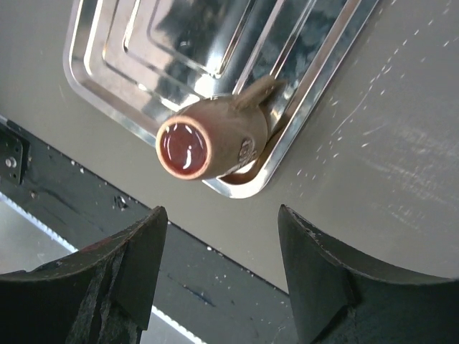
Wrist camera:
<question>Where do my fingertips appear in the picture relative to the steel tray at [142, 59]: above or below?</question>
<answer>below</answer>
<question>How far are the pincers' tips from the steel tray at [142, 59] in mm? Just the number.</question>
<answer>201</answer>
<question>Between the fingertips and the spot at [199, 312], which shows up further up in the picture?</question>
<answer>the fingertips</answer>
